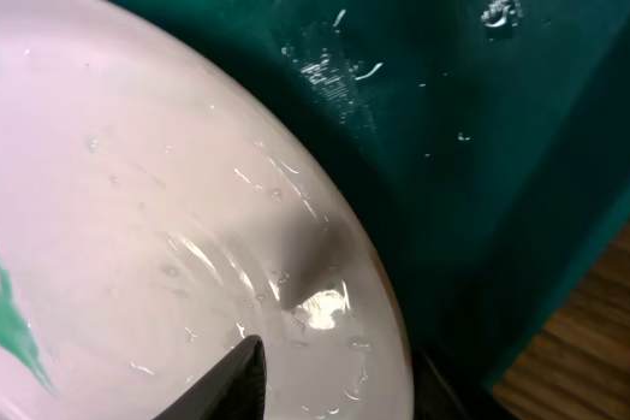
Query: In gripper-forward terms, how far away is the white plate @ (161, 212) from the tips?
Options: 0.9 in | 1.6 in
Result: 0.9 in
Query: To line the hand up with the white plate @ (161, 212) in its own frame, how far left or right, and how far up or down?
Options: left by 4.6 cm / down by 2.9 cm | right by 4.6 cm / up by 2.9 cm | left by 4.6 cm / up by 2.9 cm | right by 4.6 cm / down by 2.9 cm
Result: left by 4.6 cm / up by 2.9 cm
